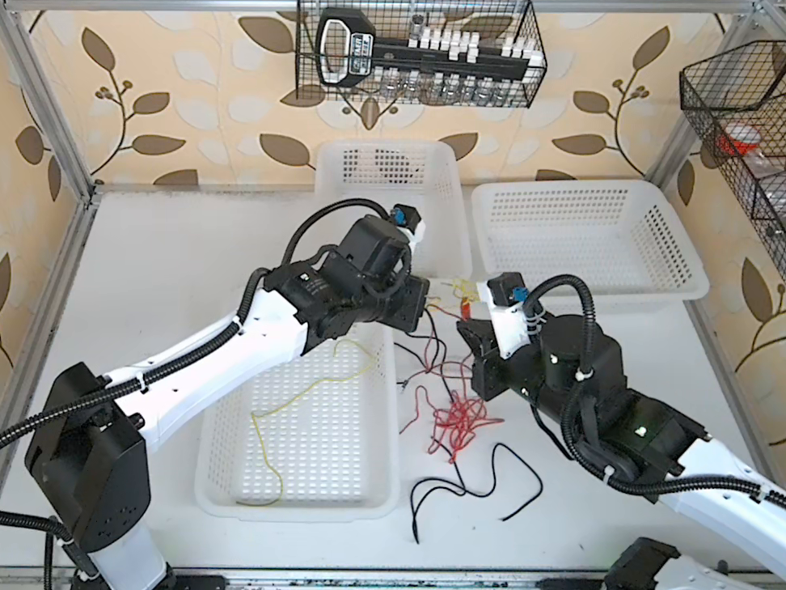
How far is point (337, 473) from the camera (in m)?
0.866
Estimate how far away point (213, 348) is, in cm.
49.9
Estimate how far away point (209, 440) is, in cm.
80.0
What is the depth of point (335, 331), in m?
0.591
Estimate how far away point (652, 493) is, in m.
0.523
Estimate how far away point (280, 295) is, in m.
0.564
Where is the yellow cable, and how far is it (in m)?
(357, 374), 0.949 m
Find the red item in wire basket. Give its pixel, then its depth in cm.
(742, 148), 82.5 cm
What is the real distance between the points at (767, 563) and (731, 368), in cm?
63.6
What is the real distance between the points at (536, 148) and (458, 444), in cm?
61.6
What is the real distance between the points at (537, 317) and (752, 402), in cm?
60.2
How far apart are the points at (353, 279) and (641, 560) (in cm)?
45.8
